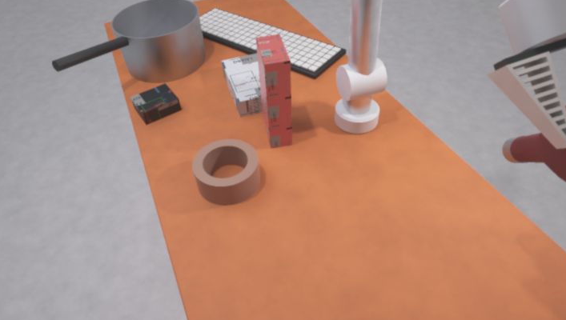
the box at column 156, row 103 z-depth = 0.815m
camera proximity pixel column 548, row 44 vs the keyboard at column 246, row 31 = pixel column 548, row 44
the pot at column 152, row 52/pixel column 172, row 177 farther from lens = the pot at column 152, row 52
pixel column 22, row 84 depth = 2.333m
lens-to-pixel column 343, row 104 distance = 0.783m
